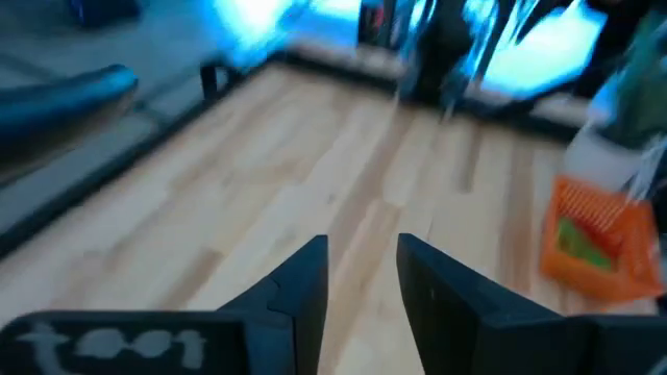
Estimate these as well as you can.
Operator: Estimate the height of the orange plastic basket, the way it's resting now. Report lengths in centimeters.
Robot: 5.7
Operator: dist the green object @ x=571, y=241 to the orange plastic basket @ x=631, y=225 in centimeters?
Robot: 9.5
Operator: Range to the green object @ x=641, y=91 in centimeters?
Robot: 46.1
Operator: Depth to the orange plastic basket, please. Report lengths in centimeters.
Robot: 44.3
